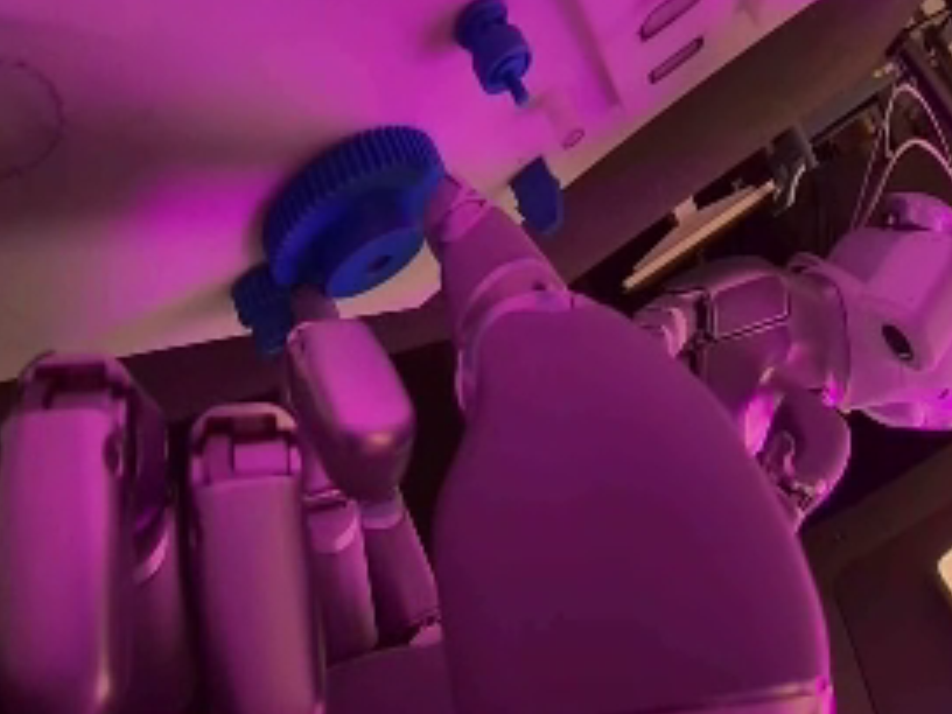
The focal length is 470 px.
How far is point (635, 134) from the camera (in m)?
0.250
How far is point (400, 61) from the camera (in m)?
0.107
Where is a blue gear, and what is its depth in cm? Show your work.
Position in the image: (351, 218)
Edge pixels: (272, 257), (444, 171)
Size in the image = √((444 - 272)² + (257 - 171)²) = 192 px
Actual size ≈ 5.5 cm
Depth = focal length × actual size / size in the image = 470 × 5.5 / 192 = 13.5 cm
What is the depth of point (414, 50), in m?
0.106
